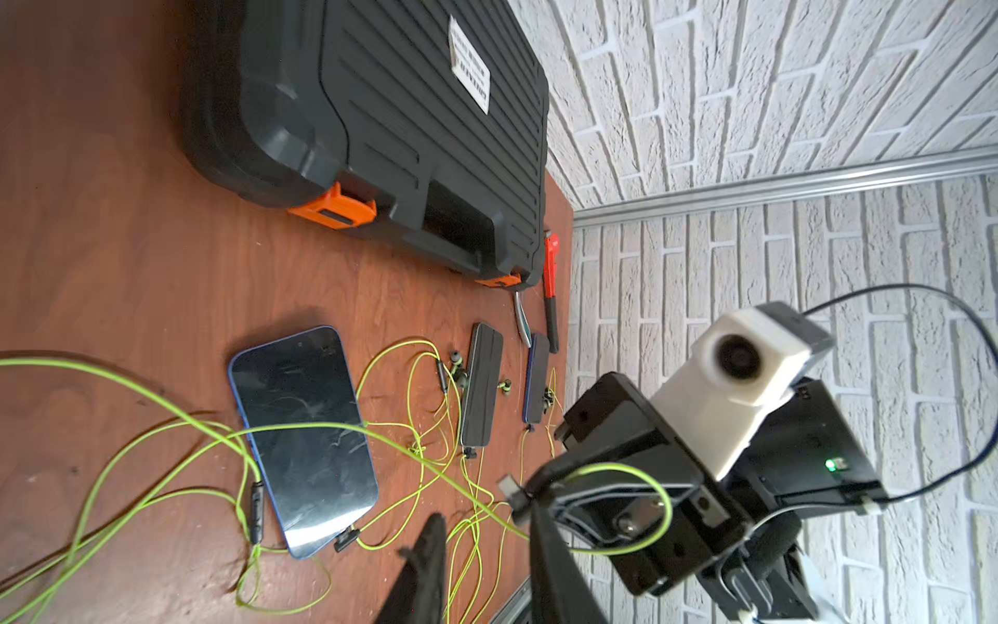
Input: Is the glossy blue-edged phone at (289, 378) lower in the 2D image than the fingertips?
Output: No.
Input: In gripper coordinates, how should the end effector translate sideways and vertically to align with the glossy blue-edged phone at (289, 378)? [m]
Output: Move 0.137 m to the left and 0.051 m down.
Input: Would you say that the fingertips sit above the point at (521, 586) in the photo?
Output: Yes.
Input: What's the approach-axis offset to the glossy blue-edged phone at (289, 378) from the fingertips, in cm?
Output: 13.3 cm.
